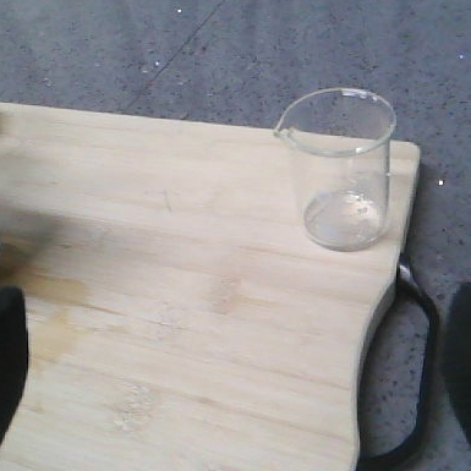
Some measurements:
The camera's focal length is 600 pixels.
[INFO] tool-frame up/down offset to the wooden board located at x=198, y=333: down 3.3 inches
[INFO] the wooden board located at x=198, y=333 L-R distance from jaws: left 0.7 inches
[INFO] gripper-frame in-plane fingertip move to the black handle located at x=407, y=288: right 2.9 inches, then down 2.9 inches
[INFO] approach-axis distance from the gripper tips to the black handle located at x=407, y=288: 5.1 inches
